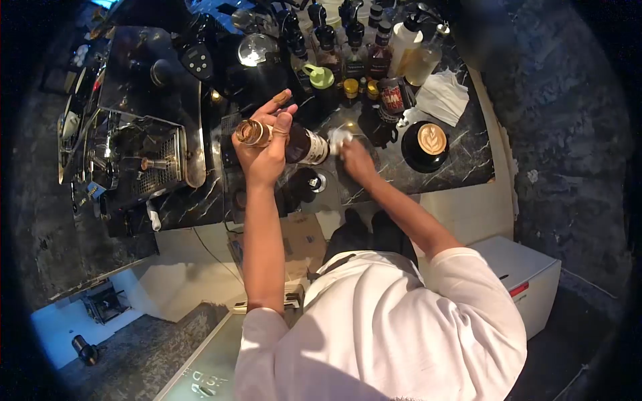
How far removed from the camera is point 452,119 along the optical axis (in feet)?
1.844

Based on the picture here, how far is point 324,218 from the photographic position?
145.8 centimetres

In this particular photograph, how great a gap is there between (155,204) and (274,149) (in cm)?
88.9

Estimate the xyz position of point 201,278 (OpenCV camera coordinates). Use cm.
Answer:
(-136.3, 81.3, 184.1)

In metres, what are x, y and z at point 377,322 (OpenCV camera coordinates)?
(0.072, 0.168, 0.252)

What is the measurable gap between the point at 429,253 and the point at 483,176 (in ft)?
1.446

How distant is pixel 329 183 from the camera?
2.093ft

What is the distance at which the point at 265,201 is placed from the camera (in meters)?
0.302

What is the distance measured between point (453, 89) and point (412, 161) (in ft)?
1.078

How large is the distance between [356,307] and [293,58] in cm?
59.7

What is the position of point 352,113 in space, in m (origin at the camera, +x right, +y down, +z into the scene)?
(0.082, -0.288, 0.610)

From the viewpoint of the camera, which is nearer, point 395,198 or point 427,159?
point 395,198

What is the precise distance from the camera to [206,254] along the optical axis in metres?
1.705

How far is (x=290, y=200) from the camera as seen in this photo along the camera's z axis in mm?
654

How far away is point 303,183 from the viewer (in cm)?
64.1

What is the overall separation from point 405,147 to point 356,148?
6.63 inches

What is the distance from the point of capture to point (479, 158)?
0.566 metres

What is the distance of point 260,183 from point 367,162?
341mm

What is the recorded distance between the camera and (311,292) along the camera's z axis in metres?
0.490
